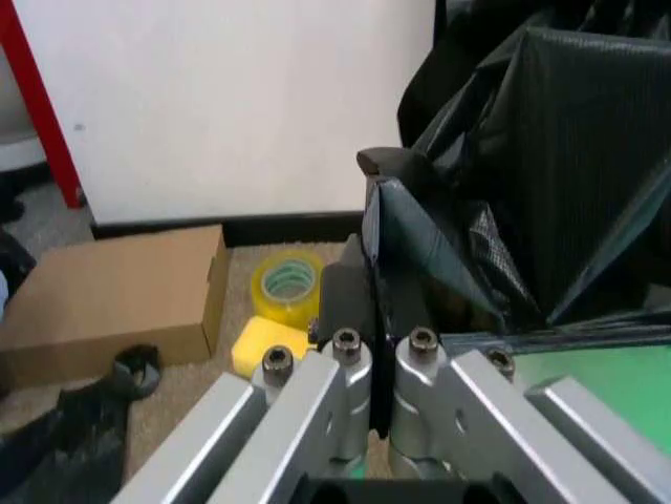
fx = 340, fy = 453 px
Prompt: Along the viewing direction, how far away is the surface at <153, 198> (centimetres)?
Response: 55.6 cm.

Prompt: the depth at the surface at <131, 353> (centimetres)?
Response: 43.5 cm.

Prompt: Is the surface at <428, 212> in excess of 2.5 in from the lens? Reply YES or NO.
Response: YES.

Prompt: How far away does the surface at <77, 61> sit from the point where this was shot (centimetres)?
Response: 47.4 cm.

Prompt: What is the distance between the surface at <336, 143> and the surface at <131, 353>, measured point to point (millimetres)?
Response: 357 mm.

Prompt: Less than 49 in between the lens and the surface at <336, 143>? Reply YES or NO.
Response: YES.

